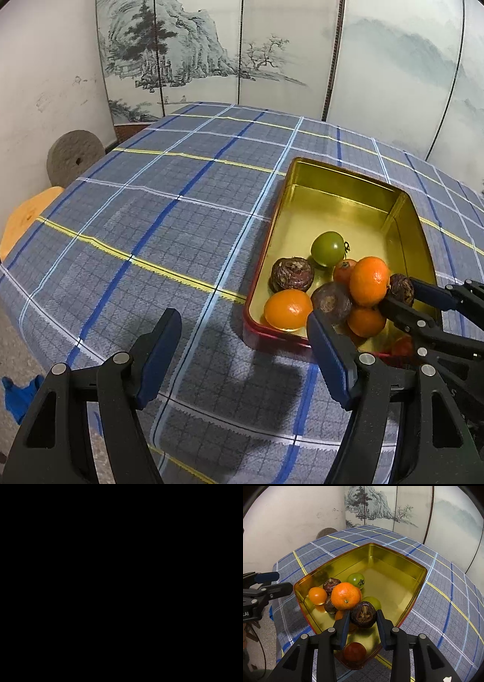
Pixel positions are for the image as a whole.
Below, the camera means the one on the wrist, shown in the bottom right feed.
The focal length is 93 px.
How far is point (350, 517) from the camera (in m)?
1.282
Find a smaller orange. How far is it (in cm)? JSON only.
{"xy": [317, 595], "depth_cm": 15.3}
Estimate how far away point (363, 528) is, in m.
0.541
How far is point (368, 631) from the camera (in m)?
0.142
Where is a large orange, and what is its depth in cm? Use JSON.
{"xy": [345, 595], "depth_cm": 11.5}
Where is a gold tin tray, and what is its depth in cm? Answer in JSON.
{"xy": [393, 561], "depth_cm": 23.4}
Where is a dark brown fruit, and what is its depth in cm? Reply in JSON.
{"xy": [363, 614], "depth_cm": 10.7}
